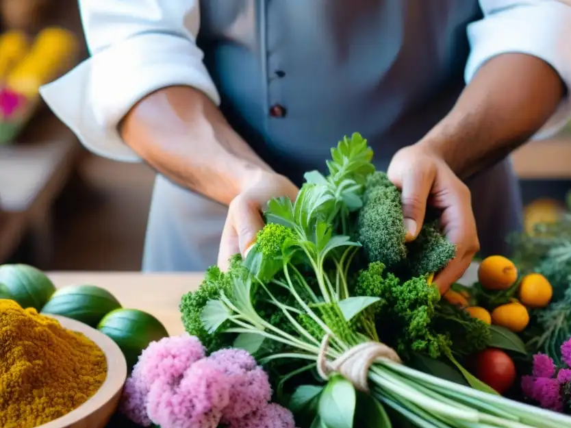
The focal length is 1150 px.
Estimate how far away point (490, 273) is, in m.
1.07
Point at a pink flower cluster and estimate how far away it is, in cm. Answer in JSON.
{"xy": [214, 404], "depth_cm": 86.7}
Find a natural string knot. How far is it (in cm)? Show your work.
Location: (354, 361)
Endpoints: (316, 366), (398, 356)
Size in pixels = √((398 - 316)² + (366 - 356)²) = 83 px
Actual size ≈ 6.4 cm
Distance from the camera = focal length · actual size / size in pixels = 1150 · 6.4 / 83 = 88.7 cm
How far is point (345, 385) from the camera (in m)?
0.88
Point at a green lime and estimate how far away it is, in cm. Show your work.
Location: (82, 303)
Endpoints: (44, 305), (121, 305)
Size in pixels = 121 - 44 = 77 px
Actual size ≈ 6.9 cm
Distance from the camera = focal length · actual size / size in pixels = 1150 · 6.9 / 77 = 103.1 cm
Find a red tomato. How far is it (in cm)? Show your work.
Location: (496, 369)
Endpoints: (480, 351), (510, 387)
Size in pixels = √((510 - 480)² + (387 - 351)²) = 47 px
Actual size ≈ 4.1 cm
Distance from the camera = focal length · actual size / size in pixels = 1150 · 4.1 / 47 = 100.3 cm
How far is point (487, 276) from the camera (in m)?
1.07
